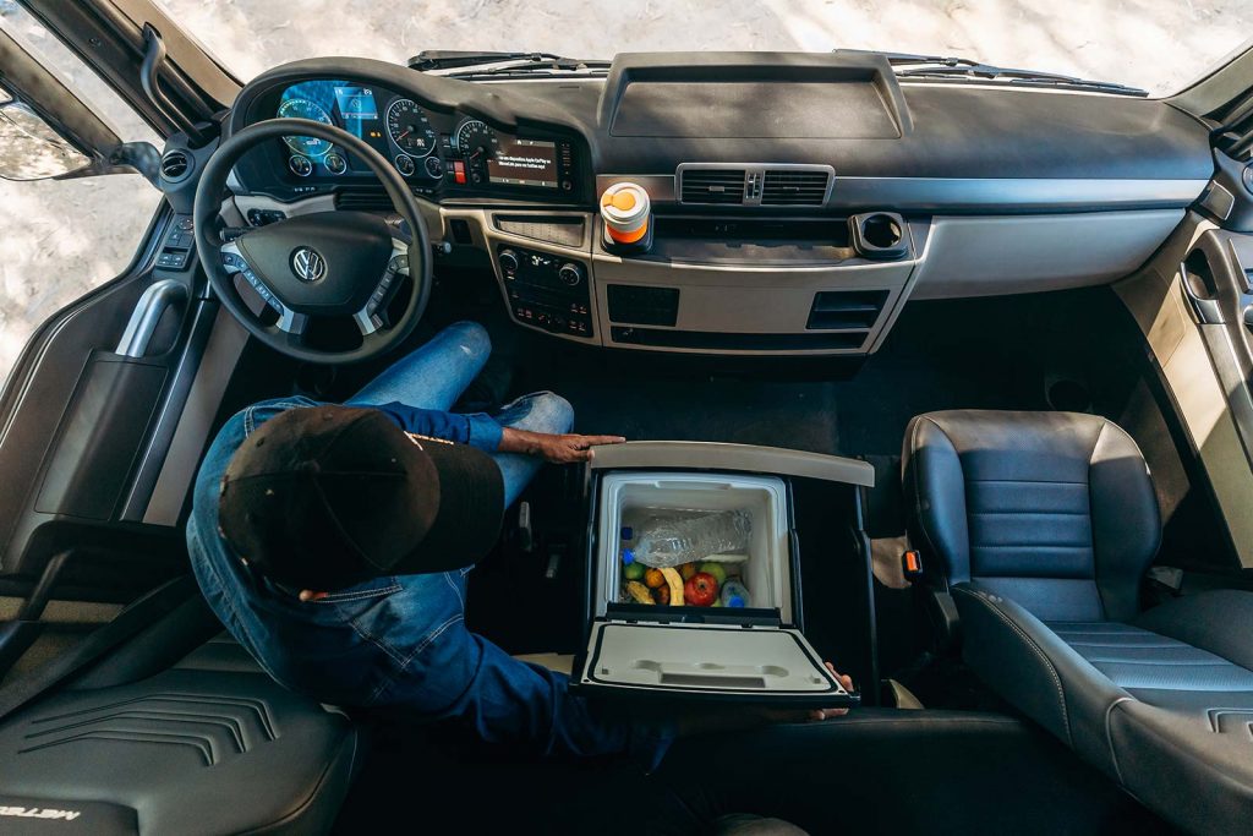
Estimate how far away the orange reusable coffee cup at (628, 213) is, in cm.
142.4
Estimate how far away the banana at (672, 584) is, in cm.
167.8
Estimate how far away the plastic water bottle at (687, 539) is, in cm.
181.9
